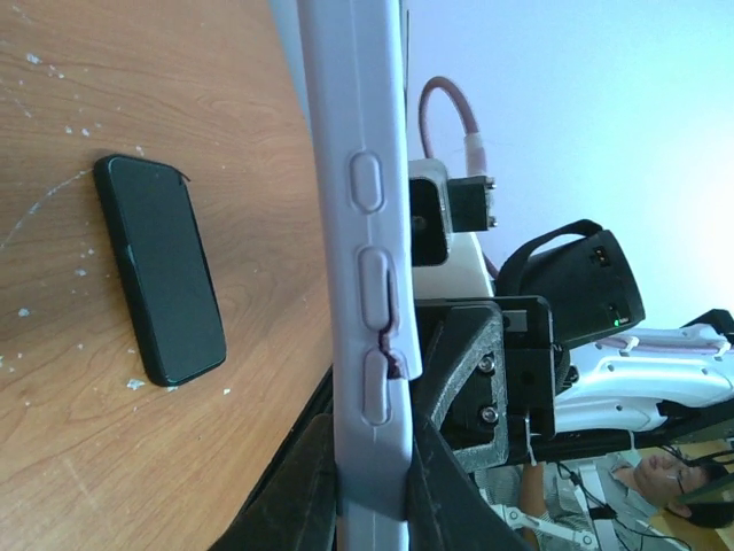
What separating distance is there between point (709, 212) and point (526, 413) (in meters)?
0.66

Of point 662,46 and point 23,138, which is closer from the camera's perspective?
point 23,138

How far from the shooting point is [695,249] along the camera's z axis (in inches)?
26.65

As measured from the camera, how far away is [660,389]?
1.156 feet

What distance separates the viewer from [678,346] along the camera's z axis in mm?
363

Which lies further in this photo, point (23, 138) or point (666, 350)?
point (666, 350)

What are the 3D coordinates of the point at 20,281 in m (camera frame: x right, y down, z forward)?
(-0.164, 0.002, 0.213)

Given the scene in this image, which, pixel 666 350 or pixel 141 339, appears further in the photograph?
pixel 666 350

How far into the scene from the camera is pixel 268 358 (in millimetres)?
425

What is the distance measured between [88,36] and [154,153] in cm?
8.2

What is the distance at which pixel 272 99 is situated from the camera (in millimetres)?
596

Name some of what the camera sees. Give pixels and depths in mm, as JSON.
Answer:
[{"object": "lilac case", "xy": [365, 230], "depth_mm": 57}]

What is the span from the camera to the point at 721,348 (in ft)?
1.22

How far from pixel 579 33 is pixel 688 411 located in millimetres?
538

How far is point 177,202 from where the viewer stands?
0.32m

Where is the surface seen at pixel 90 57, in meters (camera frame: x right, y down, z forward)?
(-0.180, -0.144, 0.292)

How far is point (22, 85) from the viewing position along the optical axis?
239mm

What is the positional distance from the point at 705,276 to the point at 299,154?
0.64 metres
